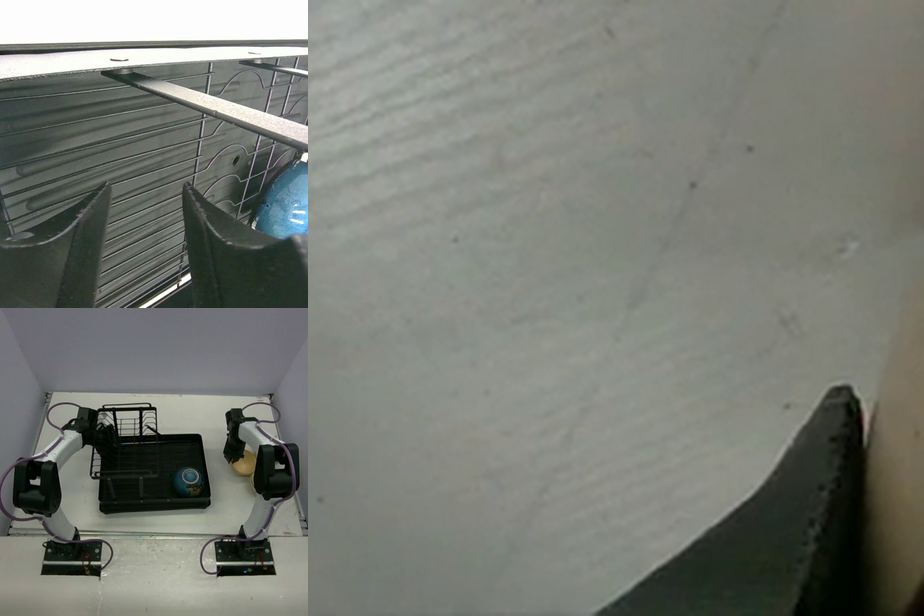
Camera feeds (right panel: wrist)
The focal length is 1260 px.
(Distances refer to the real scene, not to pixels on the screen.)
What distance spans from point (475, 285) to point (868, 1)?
2.47 inches

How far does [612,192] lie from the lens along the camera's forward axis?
0.525ft

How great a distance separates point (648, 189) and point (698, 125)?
0.011 metres

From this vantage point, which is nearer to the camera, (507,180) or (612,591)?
(507,180)

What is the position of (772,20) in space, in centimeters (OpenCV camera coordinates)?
(1.8, -3.3, 14.4)

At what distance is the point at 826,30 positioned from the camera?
14.4 centimetres

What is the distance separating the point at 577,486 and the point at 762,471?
0.027 metres

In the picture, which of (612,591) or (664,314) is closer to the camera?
(664,314)

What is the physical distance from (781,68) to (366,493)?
0.089 m

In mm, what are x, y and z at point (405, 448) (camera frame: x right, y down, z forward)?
(-28, 19, 188)

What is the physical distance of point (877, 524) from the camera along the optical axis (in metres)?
0.110

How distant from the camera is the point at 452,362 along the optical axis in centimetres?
17.8

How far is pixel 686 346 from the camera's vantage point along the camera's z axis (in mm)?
174

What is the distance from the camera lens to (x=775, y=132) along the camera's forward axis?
153 millimetres

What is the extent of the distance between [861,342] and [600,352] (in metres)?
0.036

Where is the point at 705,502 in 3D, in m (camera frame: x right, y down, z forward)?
(0.014, 0.029, 0.193)

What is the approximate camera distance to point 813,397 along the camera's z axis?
0.588ft

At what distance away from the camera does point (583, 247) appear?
16.5cm

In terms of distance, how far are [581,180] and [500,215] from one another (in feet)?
0.037

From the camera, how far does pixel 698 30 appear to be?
146 millimetres
